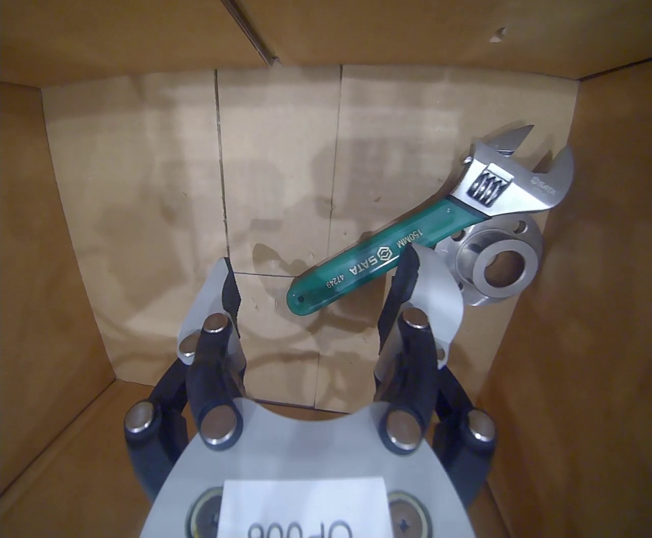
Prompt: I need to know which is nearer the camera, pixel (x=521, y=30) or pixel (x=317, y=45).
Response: Pixel (x=521, y=30).

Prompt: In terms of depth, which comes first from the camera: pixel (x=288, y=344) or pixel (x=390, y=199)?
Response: Pixel (x=390, y=199).

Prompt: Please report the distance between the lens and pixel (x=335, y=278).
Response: 0.132 meters.

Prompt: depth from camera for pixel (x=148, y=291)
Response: 0.172 meters.

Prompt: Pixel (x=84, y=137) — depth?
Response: 0.139 meters.

